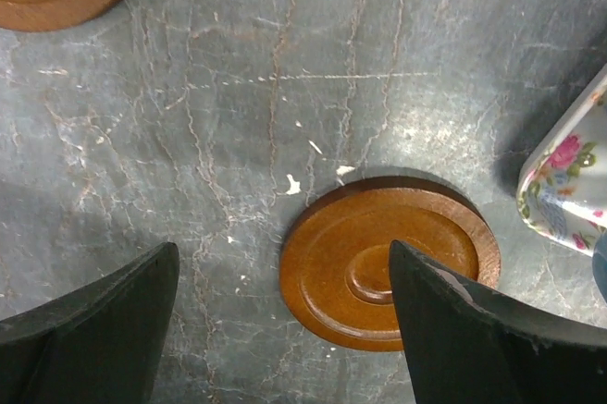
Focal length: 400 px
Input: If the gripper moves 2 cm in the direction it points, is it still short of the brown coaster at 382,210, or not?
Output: yes
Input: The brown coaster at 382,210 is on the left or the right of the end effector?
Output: From the hand's current position, the brown coaster at 382,210 is to the right.
